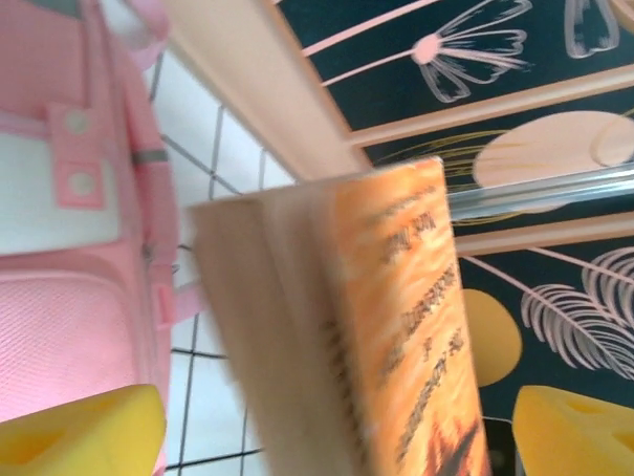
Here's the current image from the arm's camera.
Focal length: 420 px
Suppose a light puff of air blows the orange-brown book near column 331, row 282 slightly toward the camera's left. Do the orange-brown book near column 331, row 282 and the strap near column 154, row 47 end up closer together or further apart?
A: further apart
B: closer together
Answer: B: closer together
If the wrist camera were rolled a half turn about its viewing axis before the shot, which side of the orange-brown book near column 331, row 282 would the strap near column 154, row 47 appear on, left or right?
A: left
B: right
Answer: B: right
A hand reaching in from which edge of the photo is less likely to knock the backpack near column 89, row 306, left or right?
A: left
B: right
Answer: B: right
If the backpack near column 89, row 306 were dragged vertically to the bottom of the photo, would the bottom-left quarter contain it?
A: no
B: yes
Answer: B: yes
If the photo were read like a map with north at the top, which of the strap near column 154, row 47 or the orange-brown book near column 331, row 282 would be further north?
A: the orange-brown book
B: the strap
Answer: B: the strap
